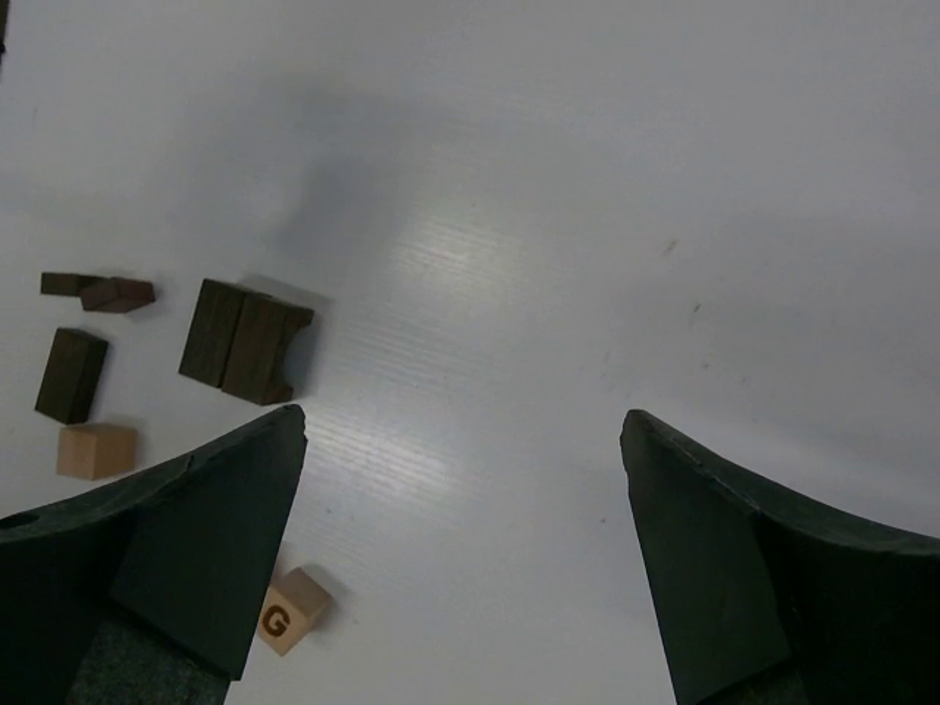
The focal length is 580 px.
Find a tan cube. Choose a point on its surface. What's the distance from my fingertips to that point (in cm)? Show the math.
Where the fingertips would meet: pixel (460, 421), depth ≈ 14.9 cm
Tan cube: pixel (96, 451), depth ≈ 35.3 cm
Ahead = object depth − fingertip depth = 35.3 − 14.9 = 20.4 cm
Right of the fingertips ≈ -23.3 cm
Down from the fingertips ≈ 4.5 cm
Total distance = √(ahead² + right² + down²) = √(20.4² + (-23.3)² + 4.5²) = 31.3 cm
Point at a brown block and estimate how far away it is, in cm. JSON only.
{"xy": [295, 601], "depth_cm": 32.8}
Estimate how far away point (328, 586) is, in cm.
34.9
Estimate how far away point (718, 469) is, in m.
0.101
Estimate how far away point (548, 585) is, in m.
0.320
